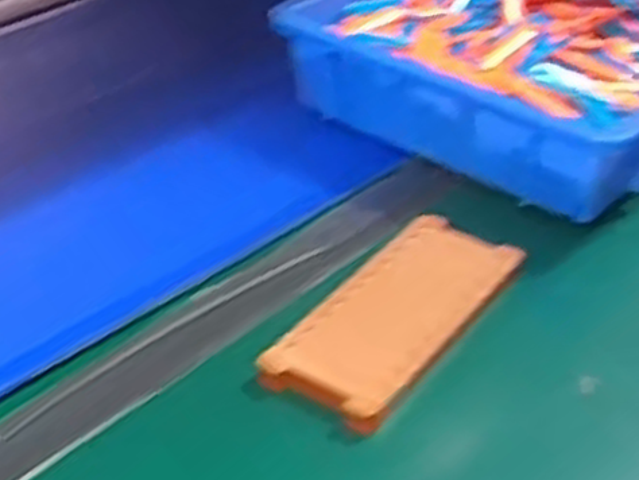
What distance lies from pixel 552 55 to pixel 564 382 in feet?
0.978

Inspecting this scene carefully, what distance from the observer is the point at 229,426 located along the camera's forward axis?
0.550 meters

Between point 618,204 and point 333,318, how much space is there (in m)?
0.236

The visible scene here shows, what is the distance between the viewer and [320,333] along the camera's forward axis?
1.880 ft

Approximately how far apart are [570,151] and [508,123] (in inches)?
1.78

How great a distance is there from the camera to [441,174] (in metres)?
0.736

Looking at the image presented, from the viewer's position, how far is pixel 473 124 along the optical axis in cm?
69.3

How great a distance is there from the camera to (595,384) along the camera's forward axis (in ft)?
1.885

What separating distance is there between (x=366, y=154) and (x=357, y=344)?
0.232m

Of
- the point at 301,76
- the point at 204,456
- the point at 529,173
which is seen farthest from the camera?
the point at 301,76

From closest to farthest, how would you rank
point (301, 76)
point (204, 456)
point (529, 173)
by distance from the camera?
point (204, 456) → point (529, 173) → point (301, 76)

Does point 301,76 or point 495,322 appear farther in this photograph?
point 301,76

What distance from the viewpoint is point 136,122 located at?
2.571ft

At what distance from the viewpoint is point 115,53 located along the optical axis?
0.865 metres

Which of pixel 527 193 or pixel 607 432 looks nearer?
pixel 607 432

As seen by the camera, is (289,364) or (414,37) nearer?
(289,364)

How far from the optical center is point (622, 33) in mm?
871

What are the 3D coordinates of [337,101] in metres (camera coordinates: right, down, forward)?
(0.014, -0.100, 0.764)

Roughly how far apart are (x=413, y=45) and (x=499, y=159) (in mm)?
138

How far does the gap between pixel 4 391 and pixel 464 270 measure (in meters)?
0.269

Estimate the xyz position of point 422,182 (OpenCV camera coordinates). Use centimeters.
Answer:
(7.4, -4.0, 73.8)

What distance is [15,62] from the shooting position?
2.757ft

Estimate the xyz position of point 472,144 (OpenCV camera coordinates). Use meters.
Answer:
(0.104, -0.064, 0.705)
